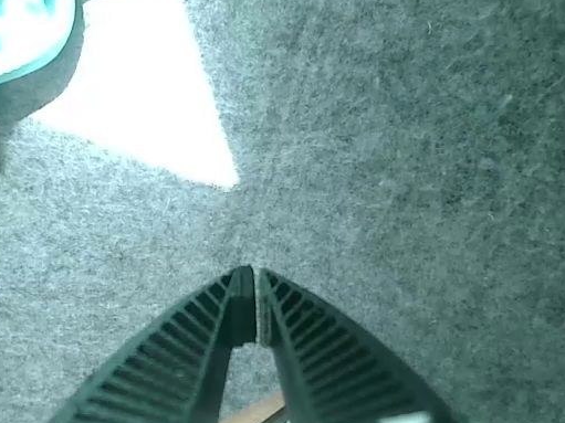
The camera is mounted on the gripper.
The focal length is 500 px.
Q: In terms of depth, which comes first from the camera: the spot at pixel [132, 330] or the spot at pixel [230, 9]?
A: The spot at pixel [230, 9]
Q: Estimate depth: the spot at pixel [460, 122]. [cm]
A: 21.2 cm
Q: Depth estimate for the spot at pixel [216, 98], please. [cm]
A: 21.3 cm
